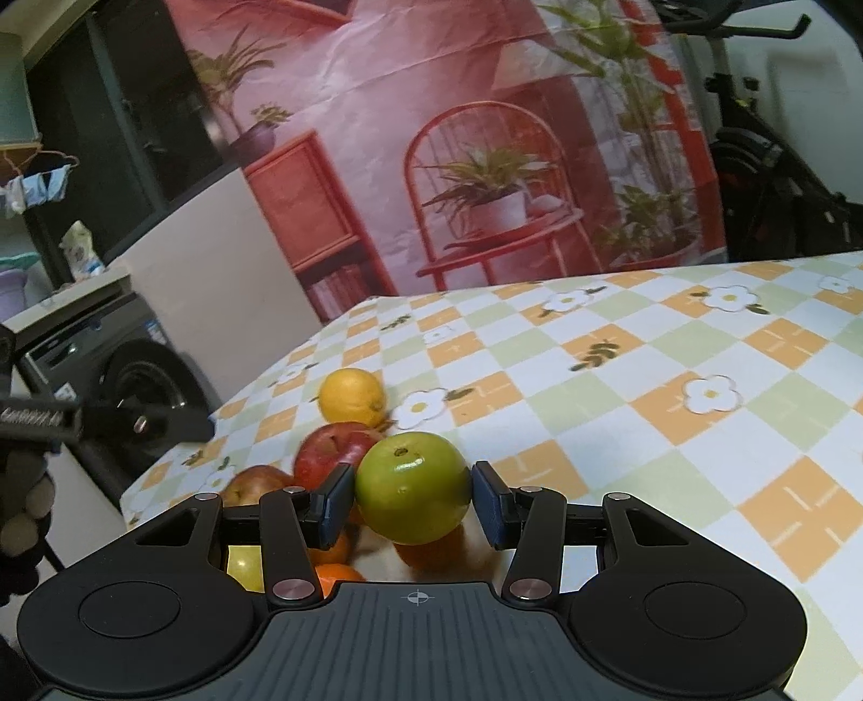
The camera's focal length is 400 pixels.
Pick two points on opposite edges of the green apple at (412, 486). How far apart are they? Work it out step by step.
Real size ≈ 4.2 cm
Edge pixels: (412, 432), (412, 544)
Size in the image = 544 - 432 = 112 px
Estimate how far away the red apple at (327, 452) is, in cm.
24.6
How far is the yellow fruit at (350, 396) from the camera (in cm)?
35.8
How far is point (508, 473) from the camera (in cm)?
23.7
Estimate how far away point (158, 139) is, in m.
1.150
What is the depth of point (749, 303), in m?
0.253
